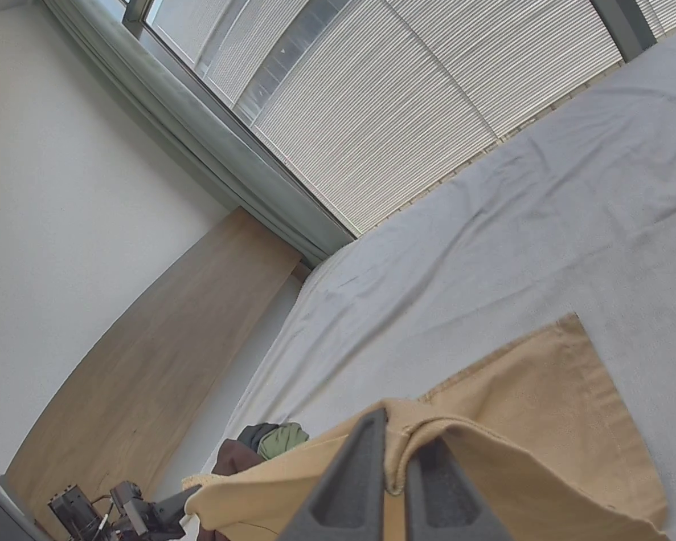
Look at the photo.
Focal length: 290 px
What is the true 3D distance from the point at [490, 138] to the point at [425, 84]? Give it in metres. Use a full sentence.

A string stretched from the point at [490, 138] to the point at [425, 84] would measure 0.308m.

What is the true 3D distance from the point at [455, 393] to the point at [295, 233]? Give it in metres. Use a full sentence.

A string stretched from the point at [455, 393] to the point at [295, 233] would measure 1.151m.

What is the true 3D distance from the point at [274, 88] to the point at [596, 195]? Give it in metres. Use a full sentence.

A string stretched from the point at [274, 88] to the point at [596, 195] would measure 1.220m.

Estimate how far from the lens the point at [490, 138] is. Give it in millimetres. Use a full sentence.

The point at [490, 138] appears at a camera distance of 906mm.

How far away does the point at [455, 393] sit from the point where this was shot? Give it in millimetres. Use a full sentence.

The point at [455, 393] appears at a camera distance of 312mm.

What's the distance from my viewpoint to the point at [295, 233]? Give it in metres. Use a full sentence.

The point at [295, 233] has a depth from the camera of 1.369m.

